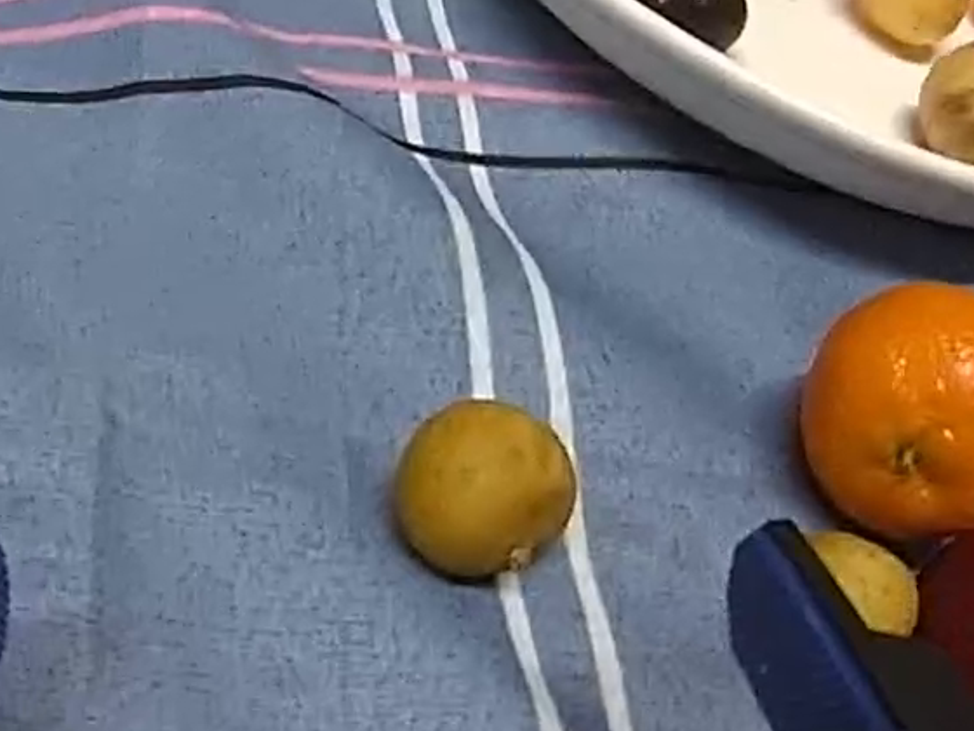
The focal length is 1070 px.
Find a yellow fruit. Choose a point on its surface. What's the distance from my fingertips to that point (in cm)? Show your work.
Where the fingertips would meet: at (361, 519), depth ≈ 13.1 cm
Yellow fruit: at (480, 486), depth ≈ 15.1 cm
Forward = object depth - fingertip depth = 15.1 - 13.1 = 2.0 cm
Right of the fingertips ≈ 1.7 cm
Down from the fingertips ≈ 0.1 cm
Distance = √(forward² + right² + down²) = √(2.0² + 1.7² + 0.1²) = 2.6 cm
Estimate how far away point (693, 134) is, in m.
0.246
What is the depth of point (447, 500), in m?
0.151
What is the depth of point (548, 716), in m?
0.143
